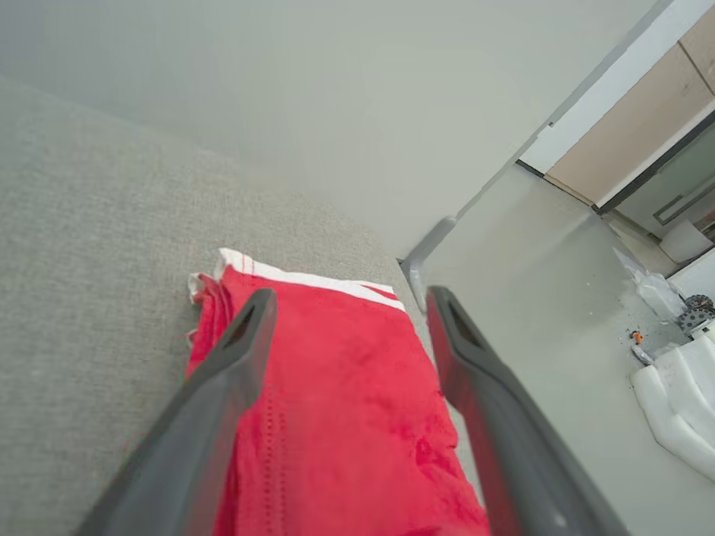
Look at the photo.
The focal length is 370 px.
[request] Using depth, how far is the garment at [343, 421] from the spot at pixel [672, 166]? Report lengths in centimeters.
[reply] About 467.7cm apart.
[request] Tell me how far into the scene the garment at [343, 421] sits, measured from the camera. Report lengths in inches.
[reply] Looks like 5.8in.
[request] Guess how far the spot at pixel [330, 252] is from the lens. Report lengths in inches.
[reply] Roughly 11.3in from the viewpoint.
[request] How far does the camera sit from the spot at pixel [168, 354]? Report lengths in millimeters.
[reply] Around 159mm.
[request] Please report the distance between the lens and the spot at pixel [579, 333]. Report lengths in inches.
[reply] 67.6in.
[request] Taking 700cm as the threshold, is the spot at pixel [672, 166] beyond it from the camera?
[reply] No
